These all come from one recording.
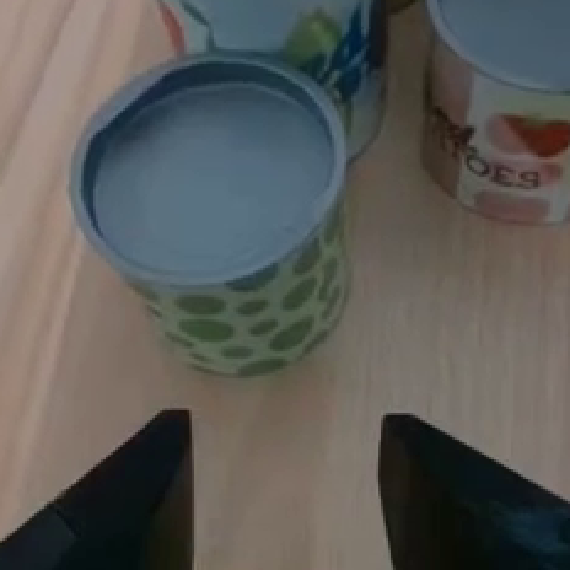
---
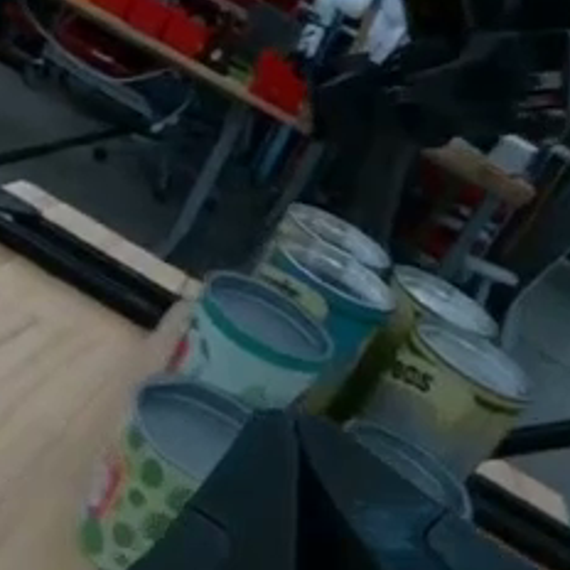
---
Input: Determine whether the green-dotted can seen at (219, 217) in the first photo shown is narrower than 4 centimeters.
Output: no
